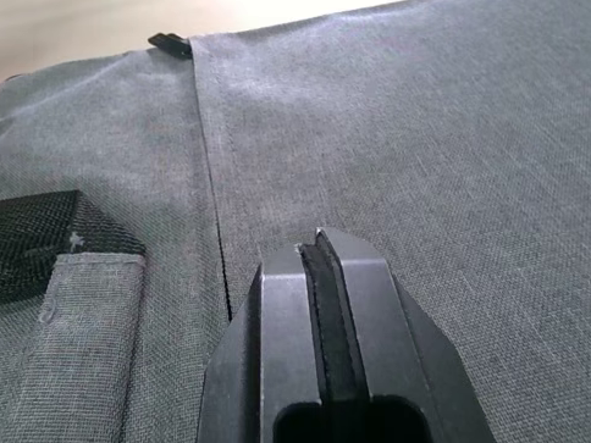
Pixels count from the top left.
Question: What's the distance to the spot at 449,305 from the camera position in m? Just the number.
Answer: 0.097

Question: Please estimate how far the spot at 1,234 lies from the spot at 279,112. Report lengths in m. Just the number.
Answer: 0.088

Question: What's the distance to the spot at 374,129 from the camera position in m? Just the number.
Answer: 0.140

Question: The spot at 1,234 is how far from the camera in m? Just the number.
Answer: 0.130

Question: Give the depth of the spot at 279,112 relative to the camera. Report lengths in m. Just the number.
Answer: 0.149

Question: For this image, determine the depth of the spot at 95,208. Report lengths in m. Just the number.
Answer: 0.124

